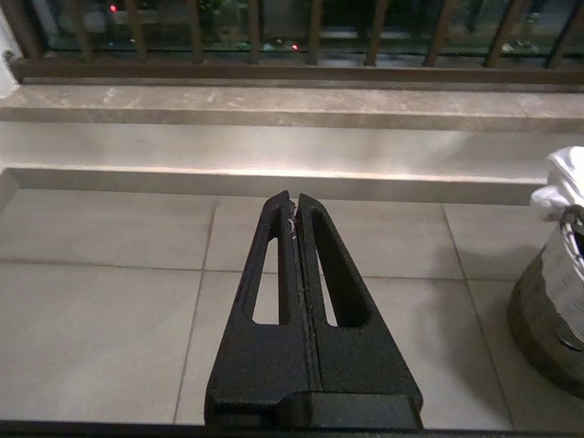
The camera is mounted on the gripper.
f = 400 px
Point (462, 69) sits 34.6 inches from the camera.
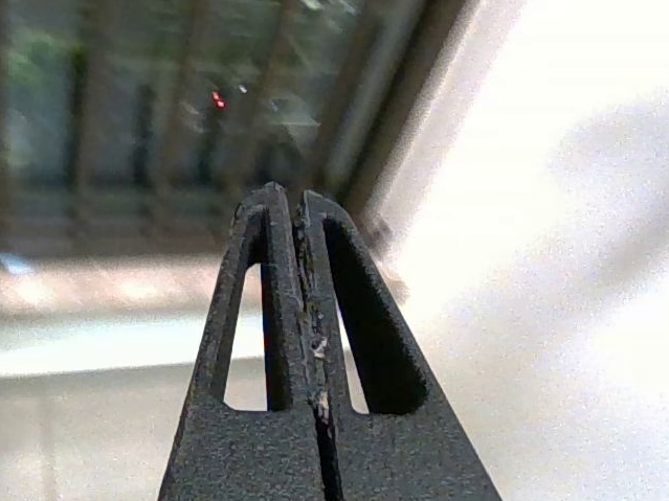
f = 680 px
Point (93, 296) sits 44.0 inches from the camera.
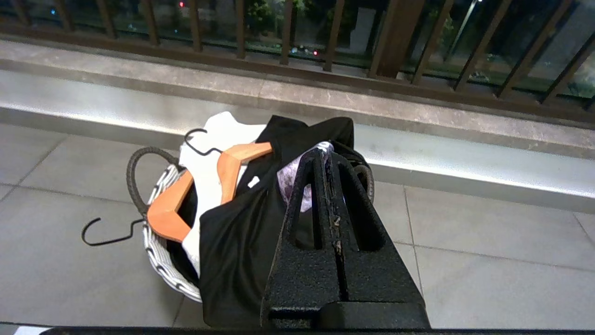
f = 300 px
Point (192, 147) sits 22.5 inches from the camera.
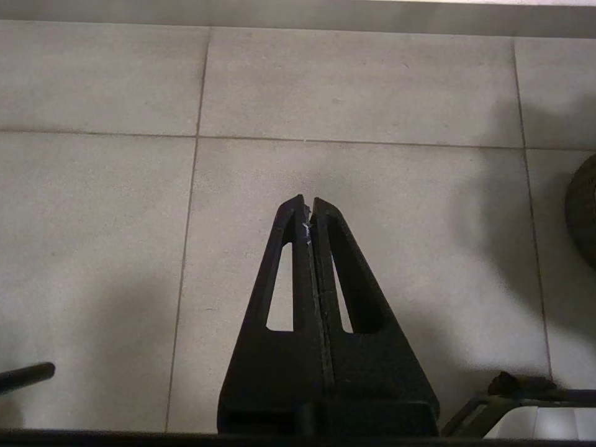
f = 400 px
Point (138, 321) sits 25.6 inches from the camera.
